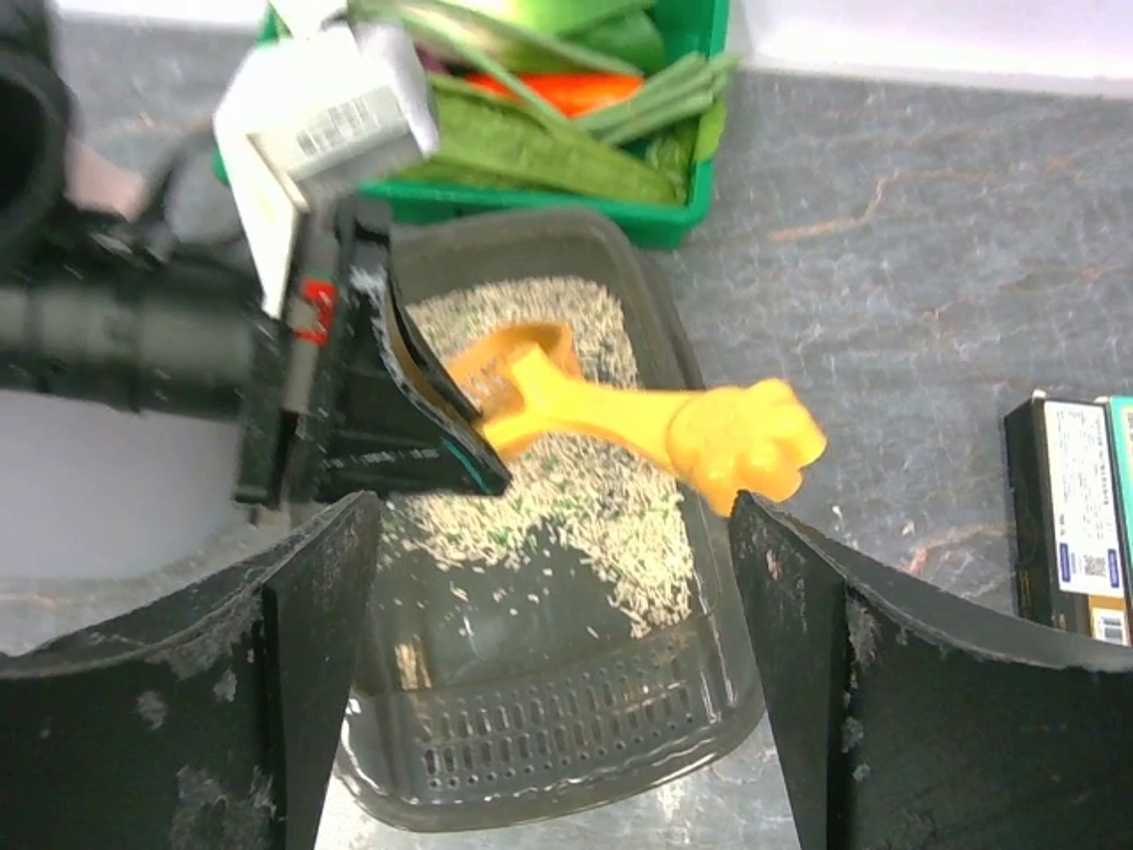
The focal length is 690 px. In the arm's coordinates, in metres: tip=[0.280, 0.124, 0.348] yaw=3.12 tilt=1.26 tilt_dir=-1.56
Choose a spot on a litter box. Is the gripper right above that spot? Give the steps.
Litter box: pixel (549, 716)
Where the gripper would land: (602, 634)
Offset right in the image ≈ -0.028 m
Offset up in the image ≈ -0.048 m
Image right, in the arm's axes = (cos(yaw), sin(yaw)) = (cos(3.12), sin(3.12)) = (-1.000, 0.022)
Image up, in the arm's axes = (-sin(yaw), cos(yaw)) = (-0.022, -1.000)
Move = offset right × image right + offset up × image up = -0.028 × (-1.000, 0.022) + (-0.048) × (-0.022, -1.000) = (0.029, 0.047) m
Goal = tip + move = (0.280, 0.124) + (0.029, 0.047) = (0.309, 0.171) m
Length of the move = √(0.029² + 0.047²) = 0.055 m
Lined up (within 0.02 m)? 0.055 ≥ 0.02, so no
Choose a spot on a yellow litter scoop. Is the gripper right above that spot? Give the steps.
Yellow litter scoop: pixel (730, 441)
Where the gripper would land: (602, 634)
Offset right in the image ≈ 0.046 m
Offset up in the image ≈ 0.029 m
Image right, in the arm's axes = (cos(yaw), sin(yaw)) = (cos(3.12), sin(3.12)) = (-1.000, 0.022)
Image up, in the arm's axes = (-sin(yaw), cos(yaw)) = (-0.022, -1.000)
Move = offset right × image right + offset up × image up = 0.046 × (-1.000, 0.022) + 0.029 × (-0.022, -1.000) = (-0.047, -0.028) m
Goal = tip + move = (0.280, 0.124) + (-0.047, -0.028) = (0.233, 0.096) m
Length of the move = √((-0.047)² + (-0.028)²) = 0.055 m
Lined up (within 0.02 m)? 0.055 ≥ 0.02, so no
